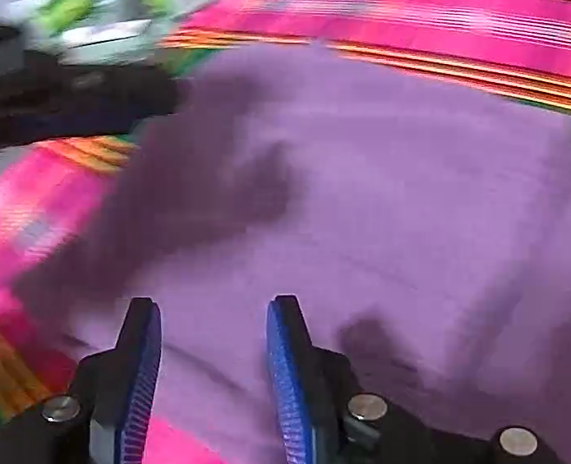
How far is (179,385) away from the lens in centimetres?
18.5

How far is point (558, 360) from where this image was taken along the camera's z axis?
154 millimetres

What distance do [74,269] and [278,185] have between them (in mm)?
109

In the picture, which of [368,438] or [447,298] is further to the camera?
[447,298]

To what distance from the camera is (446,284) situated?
17.4cm

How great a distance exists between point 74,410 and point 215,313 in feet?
0.40

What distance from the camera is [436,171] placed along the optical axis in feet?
0.66

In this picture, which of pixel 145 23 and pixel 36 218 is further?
pixel 145 23

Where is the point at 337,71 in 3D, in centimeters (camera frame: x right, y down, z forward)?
(2.9, -8.4, 25.8)

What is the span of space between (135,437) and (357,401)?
0.04m

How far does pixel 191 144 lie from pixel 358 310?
0.430ft

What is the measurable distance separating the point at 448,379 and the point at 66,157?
0.30 meters

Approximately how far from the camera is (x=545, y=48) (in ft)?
0.93

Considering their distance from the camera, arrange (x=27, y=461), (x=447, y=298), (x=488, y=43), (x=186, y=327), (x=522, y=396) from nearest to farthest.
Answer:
(x=27, y=461), (x=522, y=396), (x=447, y=298), (x=186, y=327), (x=488, y=43)

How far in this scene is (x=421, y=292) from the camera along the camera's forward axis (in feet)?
0.58

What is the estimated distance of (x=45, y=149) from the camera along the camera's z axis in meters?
0.36

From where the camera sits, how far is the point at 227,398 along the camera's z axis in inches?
6.97

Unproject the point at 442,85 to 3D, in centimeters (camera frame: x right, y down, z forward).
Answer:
(7.4, -6.5, 21.9)

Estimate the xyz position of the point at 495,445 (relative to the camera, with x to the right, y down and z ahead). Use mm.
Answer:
(35, 35, 72)

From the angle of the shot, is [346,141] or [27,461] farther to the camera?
[346,141]

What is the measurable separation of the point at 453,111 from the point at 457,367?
10.9 centimetres

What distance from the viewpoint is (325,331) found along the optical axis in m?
0.18

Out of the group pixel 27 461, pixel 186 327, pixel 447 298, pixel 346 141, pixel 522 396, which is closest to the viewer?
pixel 27 461
